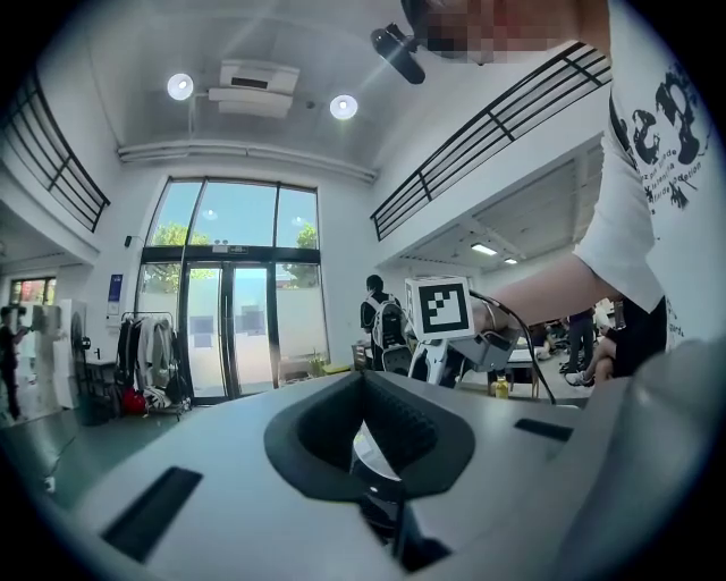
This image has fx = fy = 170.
Distance of the spot at <453, 212> from the lens? Report lengths in metres. Just the number.
2.76
How far away from the viewer does the spot at <238, 358> sit? Report lengths in metres. Just the number.
2.78
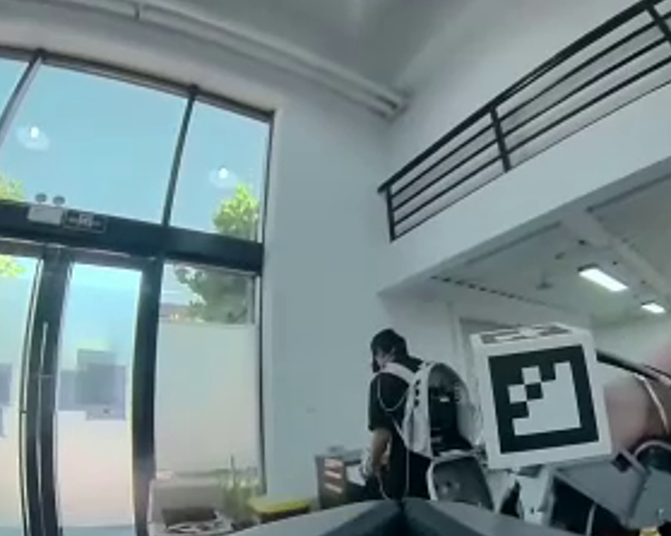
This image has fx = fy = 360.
Distance of the spot at <393, 359> from the lens? Report lengths in metres. Just the number.
2.11
How far away from the viewer does the spot at <292, 467> sit? Report lengths in metres. Just the number.
3.38
